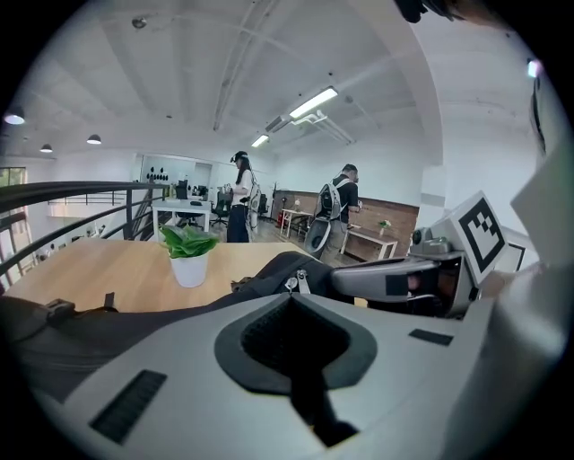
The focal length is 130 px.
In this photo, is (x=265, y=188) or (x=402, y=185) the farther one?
(x=265, y=188)

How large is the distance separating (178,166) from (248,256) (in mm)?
6283

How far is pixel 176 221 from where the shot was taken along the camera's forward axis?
2680mm

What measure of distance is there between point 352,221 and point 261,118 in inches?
157.43

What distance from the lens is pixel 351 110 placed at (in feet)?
7.134

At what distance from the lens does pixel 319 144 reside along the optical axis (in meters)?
3.651

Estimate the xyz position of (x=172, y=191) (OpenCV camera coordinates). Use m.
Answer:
(-2.556, -0.835, 2.427)

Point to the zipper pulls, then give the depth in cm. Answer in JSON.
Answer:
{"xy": [301, 285], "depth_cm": 12.3}

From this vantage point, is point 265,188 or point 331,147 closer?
point 331,147

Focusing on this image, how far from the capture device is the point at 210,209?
1738 millimetres

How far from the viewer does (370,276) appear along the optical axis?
0.343ft

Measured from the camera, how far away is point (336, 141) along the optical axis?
317.7 centimetres

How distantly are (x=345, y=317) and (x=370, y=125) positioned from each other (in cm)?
380.2

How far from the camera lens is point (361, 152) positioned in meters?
2.681

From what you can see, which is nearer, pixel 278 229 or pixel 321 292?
pixel 321 292

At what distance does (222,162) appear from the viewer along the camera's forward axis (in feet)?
16.209

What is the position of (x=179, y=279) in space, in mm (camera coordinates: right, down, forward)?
(-282, 132, 288)

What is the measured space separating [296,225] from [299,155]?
248.9 cm
